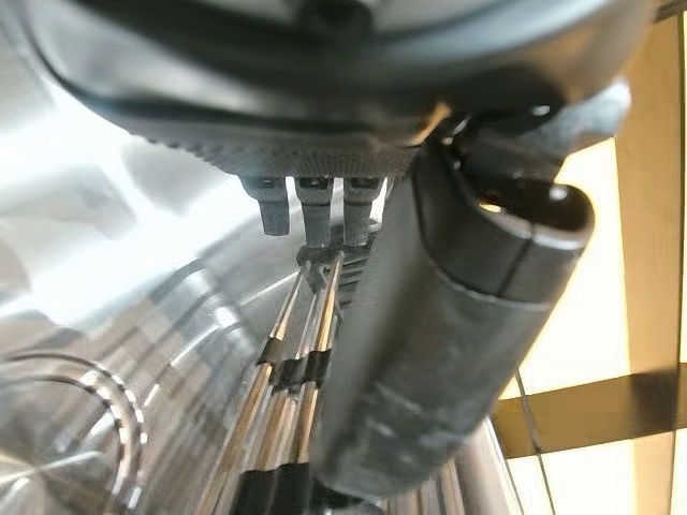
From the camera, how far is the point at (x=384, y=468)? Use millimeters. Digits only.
69

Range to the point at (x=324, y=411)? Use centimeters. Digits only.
7.8

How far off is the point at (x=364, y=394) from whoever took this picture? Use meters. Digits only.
0.063

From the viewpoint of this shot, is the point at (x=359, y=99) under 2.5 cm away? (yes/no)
No.

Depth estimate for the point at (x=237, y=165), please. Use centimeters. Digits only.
7.8

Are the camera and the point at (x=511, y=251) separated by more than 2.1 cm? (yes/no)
Yes.

